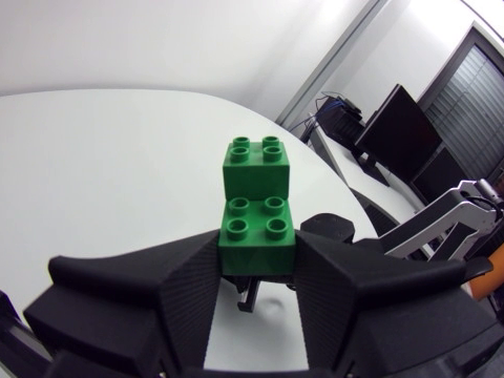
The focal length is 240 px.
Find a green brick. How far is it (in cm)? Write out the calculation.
Position in the image: (256, 166)
Edge pixels: (223, 168), (289, 168)
Size in the image = 289 − 223 = 66 px
Real size ≈ 3.2 cm
Depth = focal length × real size / size in the image = 240 × 3.2 / 66 = 11.6 cm
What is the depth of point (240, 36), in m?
0.771
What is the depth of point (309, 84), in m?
0.966
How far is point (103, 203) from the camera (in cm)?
33.6
